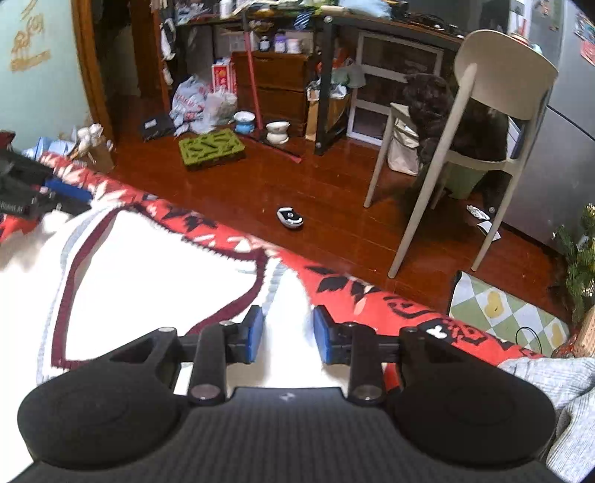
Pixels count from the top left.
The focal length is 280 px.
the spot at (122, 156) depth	136.6 cm.
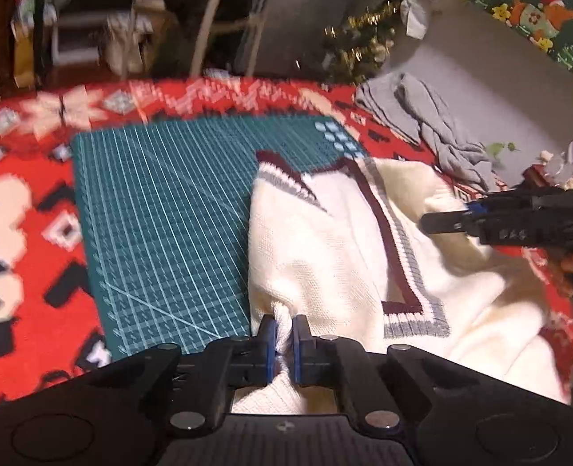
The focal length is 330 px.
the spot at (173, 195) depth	22.8 cm.
